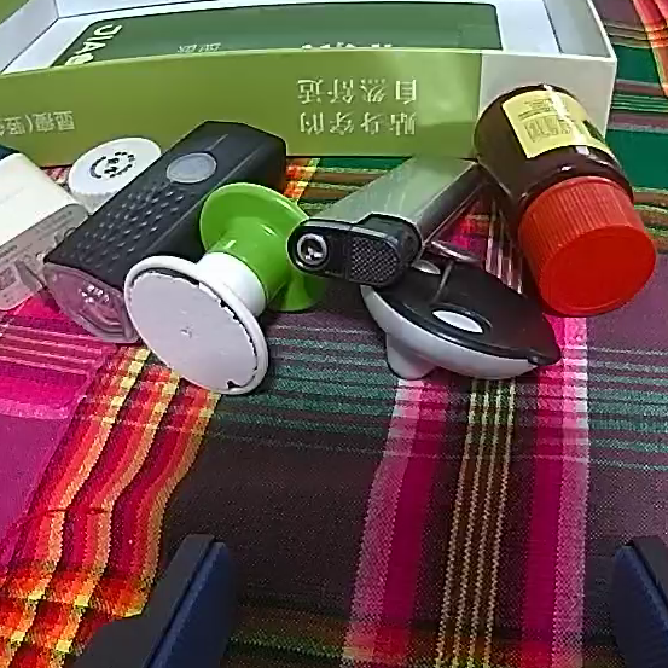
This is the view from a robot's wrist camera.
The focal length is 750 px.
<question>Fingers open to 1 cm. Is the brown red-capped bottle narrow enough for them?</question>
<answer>No.</answer>
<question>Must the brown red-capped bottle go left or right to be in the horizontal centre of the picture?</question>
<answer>Left.</answer>
